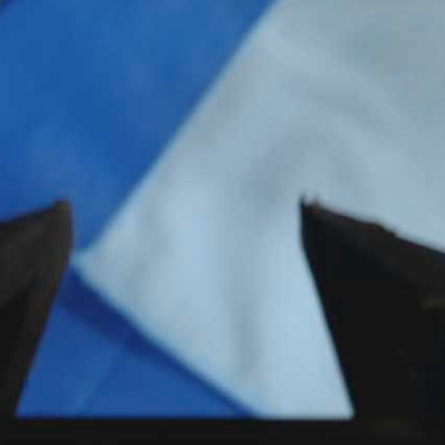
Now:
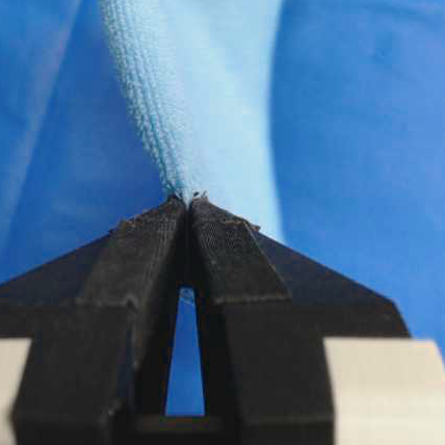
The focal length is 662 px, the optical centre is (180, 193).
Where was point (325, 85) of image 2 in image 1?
out of view
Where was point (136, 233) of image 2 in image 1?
on the gripper
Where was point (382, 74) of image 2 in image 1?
out of view
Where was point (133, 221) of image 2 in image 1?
on the gripper
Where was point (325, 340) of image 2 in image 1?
on the gripper
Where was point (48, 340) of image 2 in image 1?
on the gripper
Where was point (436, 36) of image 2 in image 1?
out of view
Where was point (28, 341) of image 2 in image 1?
on the gripper
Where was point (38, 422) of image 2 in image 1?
on the gripper
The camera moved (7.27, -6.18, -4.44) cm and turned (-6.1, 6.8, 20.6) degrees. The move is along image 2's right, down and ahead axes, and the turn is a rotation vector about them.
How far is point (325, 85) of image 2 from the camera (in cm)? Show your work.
Same point in image 1: out of view, so can't triangulate
Depth by eye ≈ 37.1 cm
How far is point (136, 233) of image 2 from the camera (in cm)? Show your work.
Same point in image 1: it moves with the camera, so can't triangulate
Depth by eye ≈ 13.1 cm
